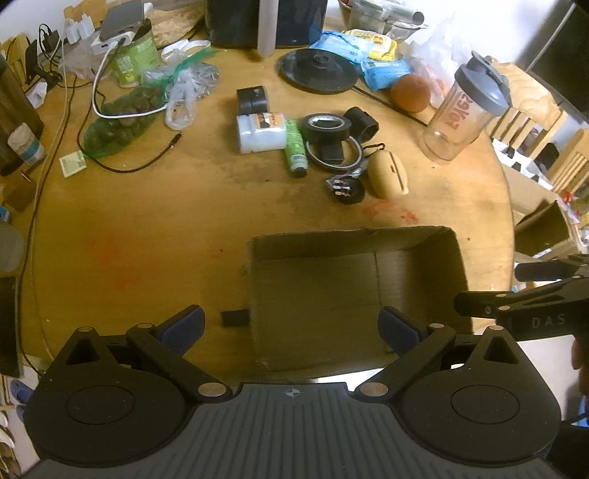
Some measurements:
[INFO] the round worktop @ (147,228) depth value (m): 0.320
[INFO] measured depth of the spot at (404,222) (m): 0.367
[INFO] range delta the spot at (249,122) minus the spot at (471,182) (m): -0.090
